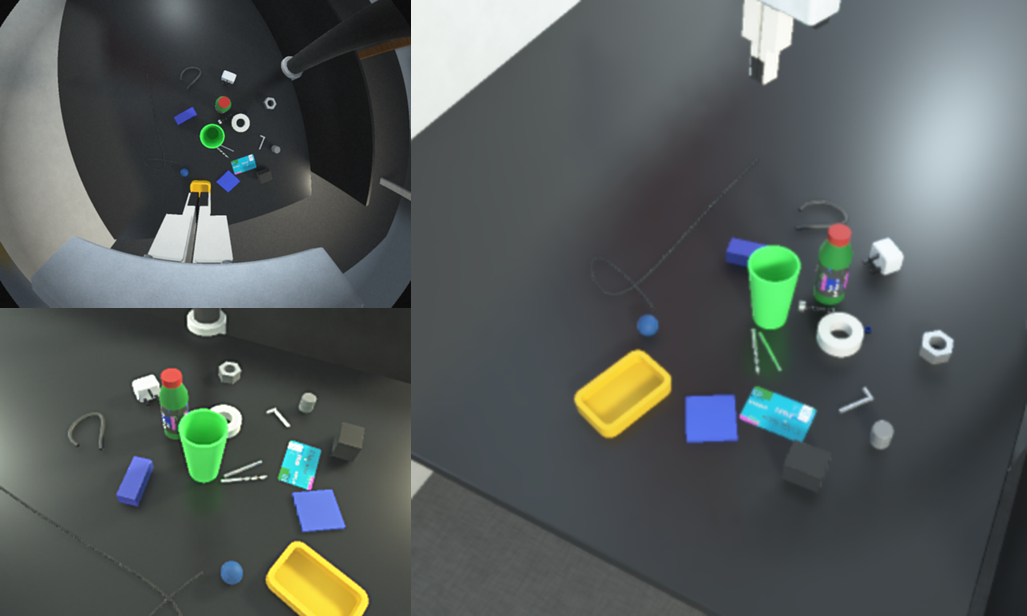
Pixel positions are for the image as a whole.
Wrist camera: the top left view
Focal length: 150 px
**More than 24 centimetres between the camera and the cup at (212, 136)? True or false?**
True.

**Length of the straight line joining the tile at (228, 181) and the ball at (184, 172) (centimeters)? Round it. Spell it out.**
Sixteen centimetres.

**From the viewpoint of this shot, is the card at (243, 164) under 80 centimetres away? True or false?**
True.

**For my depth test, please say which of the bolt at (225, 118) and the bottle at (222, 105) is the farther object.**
The bolt.

